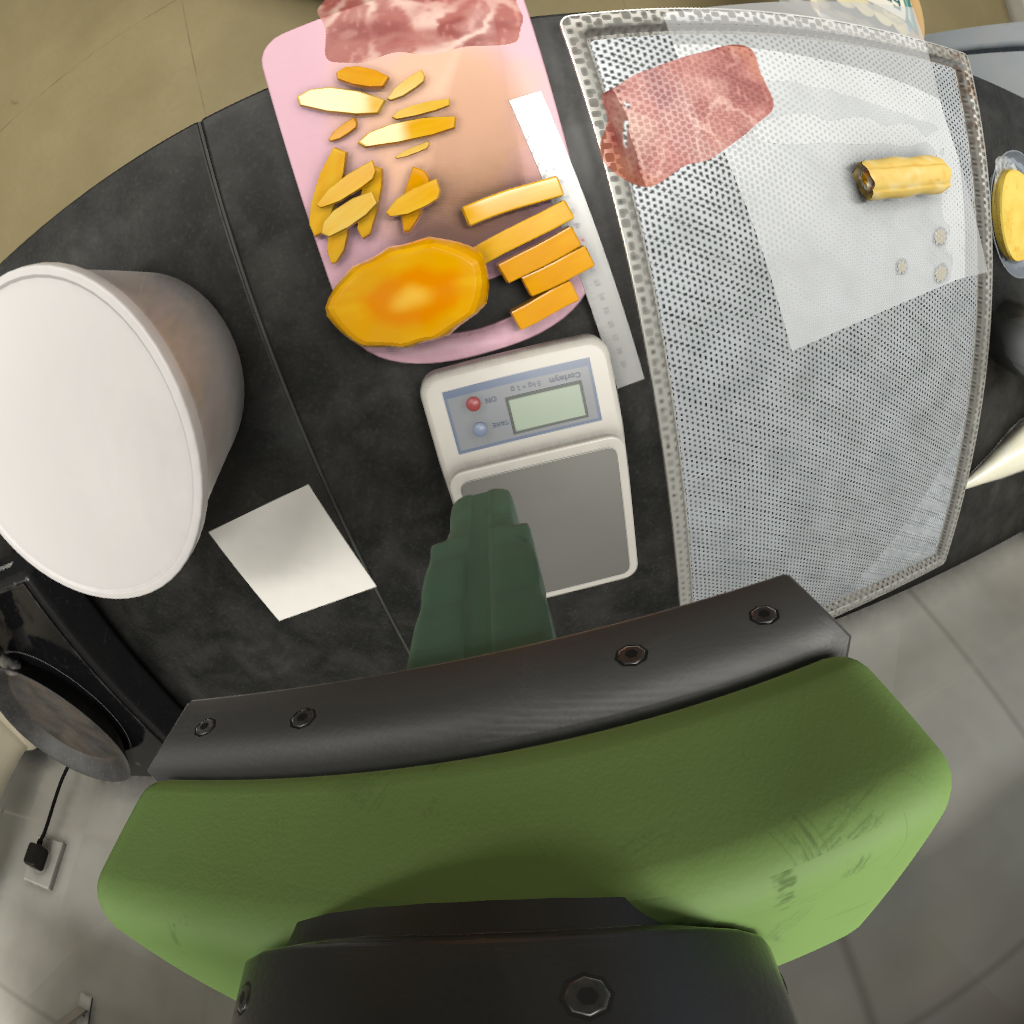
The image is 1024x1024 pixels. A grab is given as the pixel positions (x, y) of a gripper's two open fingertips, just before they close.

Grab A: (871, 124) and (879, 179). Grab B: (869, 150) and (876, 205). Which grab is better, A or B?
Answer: B

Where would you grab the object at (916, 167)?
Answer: [[893, 143], [905, 208]]

